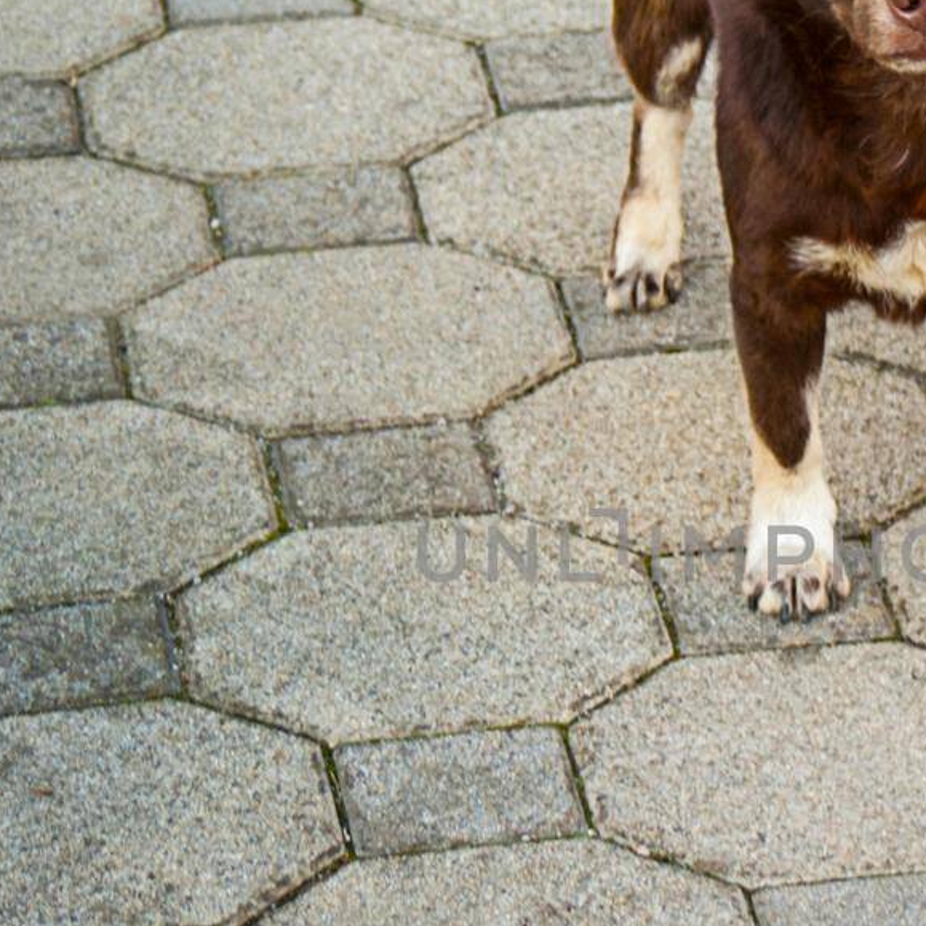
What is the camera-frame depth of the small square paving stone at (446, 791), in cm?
339.8
